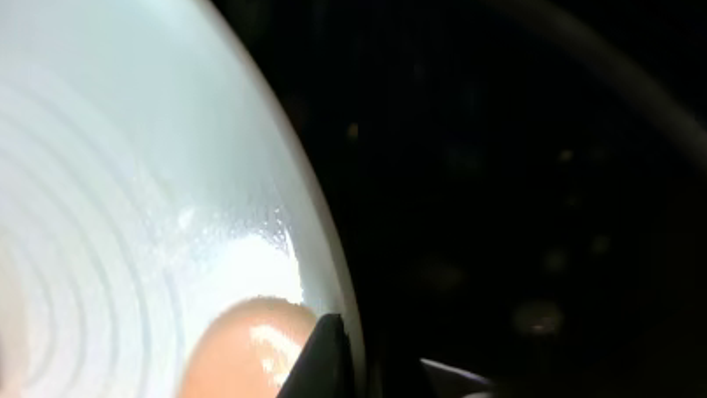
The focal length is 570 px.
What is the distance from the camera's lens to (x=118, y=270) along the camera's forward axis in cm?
11.2

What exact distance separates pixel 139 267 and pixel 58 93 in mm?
36

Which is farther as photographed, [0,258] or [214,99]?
[0,258]

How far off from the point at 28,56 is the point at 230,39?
4.0 centimetres

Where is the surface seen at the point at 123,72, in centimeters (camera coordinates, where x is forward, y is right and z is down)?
(9.9, -4.1, -2.2)

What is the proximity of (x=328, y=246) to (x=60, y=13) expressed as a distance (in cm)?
6.3

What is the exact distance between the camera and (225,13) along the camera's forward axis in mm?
92

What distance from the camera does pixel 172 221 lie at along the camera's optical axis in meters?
0.11

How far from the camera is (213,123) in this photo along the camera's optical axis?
0.319ft

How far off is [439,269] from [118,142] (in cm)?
6.2

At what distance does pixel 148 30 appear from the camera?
95 millimetres

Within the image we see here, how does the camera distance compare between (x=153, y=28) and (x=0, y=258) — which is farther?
(x=0, y=258)

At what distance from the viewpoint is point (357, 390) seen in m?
0.09

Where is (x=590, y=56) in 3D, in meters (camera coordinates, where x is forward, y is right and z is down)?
(0.080, 0.034, -0.020)

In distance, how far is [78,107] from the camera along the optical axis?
103mm

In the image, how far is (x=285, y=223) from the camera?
99mm

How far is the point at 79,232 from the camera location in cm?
11.2

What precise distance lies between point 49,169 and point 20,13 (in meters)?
0.03

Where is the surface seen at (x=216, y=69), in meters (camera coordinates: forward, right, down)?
(0.094, -0.023, -0.022)

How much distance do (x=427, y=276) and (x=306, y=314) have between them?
2.3 cm
